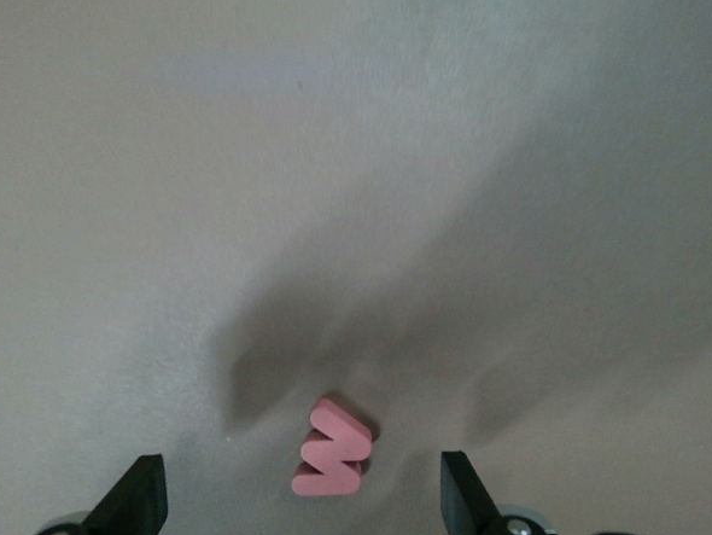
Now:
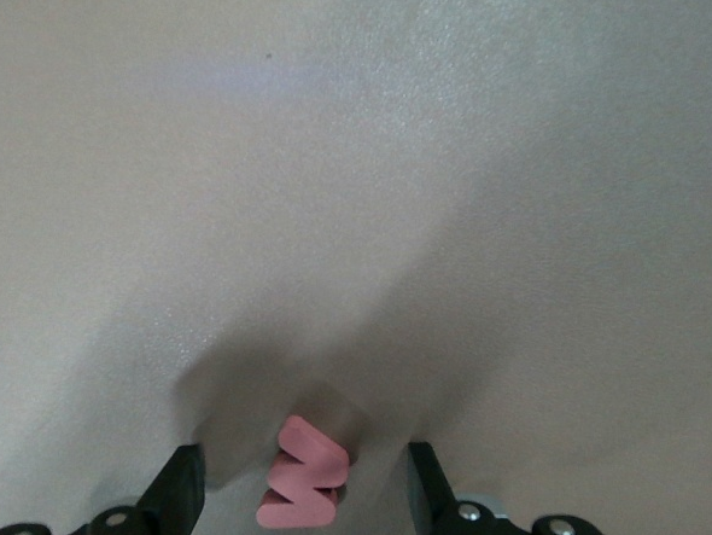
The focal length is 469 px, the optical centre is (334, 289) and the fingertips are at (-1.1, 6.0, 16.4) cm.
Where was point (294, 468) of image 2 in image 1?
[324, 444]
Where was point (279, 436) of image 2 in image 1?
[310, 415]
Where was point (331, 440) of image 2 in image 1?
[356, 419]
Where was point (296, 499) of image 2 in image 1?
[326, 471]
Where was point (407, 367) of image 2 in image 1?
[423, 356]
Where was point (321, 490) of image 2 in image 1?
[348, 463]
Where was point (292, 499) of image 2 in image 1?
[322, 470]
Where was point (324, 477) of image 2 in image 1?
[350, 452]
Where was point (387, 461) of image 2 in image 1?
[408, 438]
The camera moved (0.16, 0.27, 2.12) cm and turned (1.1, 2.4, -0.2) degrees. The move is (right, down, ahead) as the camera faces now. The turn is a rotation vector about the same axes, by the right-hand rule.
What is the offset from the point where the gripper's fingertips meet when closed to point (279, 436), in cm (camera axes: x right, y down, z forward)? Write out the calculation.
Same point in image 1: (310, 415)
Lens distortion: small
Corrected for the turn = (310, 415) rotated by (-1.1, -2.4, 0.2) degrees = (290, 425)
Shift in x = 290 − 279 = 11 px
Pixels from centre = 290 − 334 = -44 px
Depth = (focal length × move right − pixels from centre × move ahead) / shift = (469 × 0.16 − (-44) × 2.12) / 11 = (75.04 − (-93.28)) / 11 = 168.32 / 11 = 15.3 cm
Right of the camera = (x − centre x) × depth / focal length = (279 − 334) × 15.3 / 469 = -1.8 cm
Down from the camera = (y − centre y) × depth / focal length = (436 − 289) × 15.3 / 469 = 4.8 cm
Offset = (right, down, depth) − fingertips = (-1.8, 4.8, 15.3) − (-1.1, 6.0, 16.4) = (-0.7, -1.2, -1.1) cm
If I closed now, would that point be between the fingertips? maybe
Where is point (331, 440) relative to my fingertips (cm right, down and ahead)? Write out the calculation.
Same point in image 1: (356, 419)
Lens distortion: small
Corrected for the turn = (356, 419) rotated by (-1.1, -2.4, 0.2) degrees = (336, 429)
Shift in y = 429 − 440 = -11 px
Pixels from centre = 429 − 289 = 140 px
Depth = (focal length × move down − pixels from centre × move ahead) / shift = (469 × 0.27 − 140 × 2.12) / (-11) = (126.63 − 296.8) / (-11) = -170.17 / (-11) = 15.5 cm
Right of the camera = (x − centre x) × depth / focal length = (331 − 334) × 15.5 / 469 = -0.1 cm
Down from the camera = (y − centre y) × depth / focal length = (440 − 289) × 15.5 / 469 = 5.0 cm
Offset = (right, down, depth) − fingertips = (-0.1, 5.0, 15.5) − (-1.1, 6.0, 16.4) = (1.0, -1.0, -0.9) cm
If I closed now, would that point be between the fingertips? maybe
